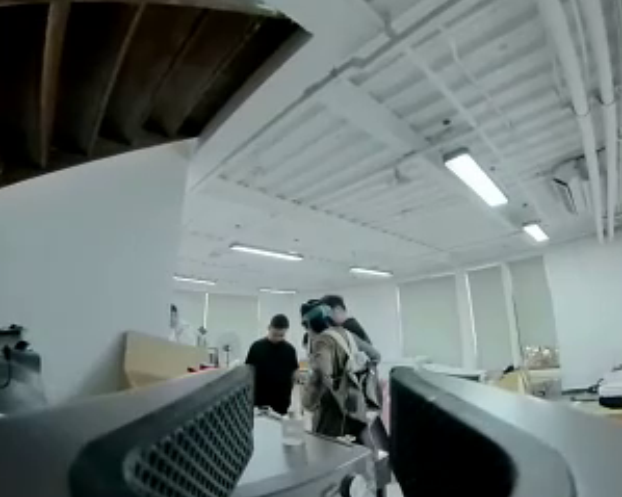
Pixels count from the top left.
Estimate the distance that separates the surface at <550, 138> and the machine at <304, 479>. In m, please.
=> Approx. 2.90m
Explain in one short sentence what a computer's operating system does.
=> An operating system manages a computer's hardware and lets other programs run on it.
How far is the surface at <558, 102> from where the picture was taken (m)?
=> Approx. 1.73m
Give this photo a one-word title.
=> Workshop
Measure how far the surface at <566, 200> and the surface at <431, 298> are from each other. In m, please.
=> Approx. 2.79m
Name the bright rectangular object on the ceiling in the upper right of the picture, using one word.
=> Light
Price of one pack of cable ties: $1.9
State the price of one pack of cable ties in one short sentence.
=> One pack of cable ties costs $1.9.
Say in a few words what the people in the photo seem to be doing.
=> Standing together around a table
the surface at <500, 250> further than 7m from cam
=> No
